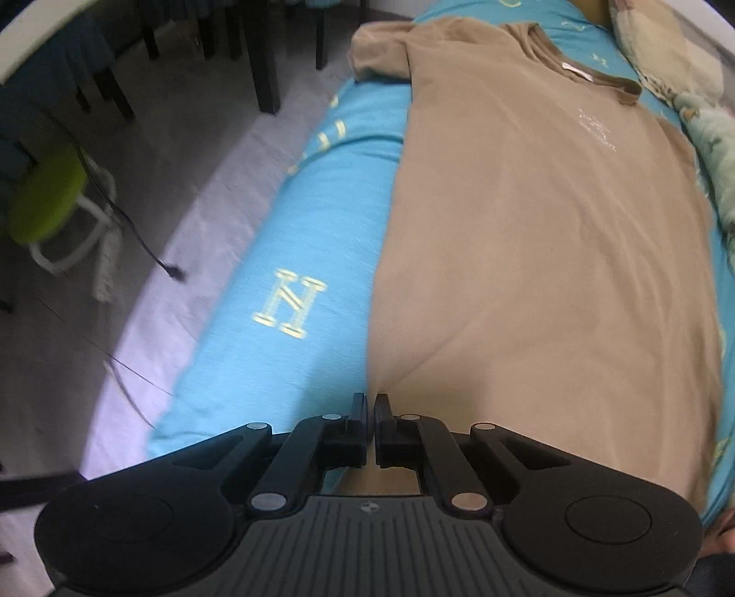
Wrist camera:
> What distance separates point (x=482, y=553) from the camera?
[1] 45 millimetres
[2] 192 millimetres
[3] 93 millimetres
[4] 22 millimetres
[1]
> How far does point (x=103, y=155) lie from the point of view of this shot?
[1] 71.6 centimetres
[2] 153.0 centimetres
[1]
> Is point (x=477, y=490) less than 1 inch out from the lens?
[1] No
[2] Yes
[1]
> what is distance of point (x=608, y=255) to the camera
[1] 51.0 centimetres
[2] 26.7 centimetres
[2]
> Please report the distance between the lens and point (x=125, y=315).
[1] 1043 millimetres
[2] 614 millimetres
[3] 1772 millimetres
[2]
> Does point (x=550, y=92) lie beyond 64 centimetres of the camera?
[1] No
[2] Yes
[1]
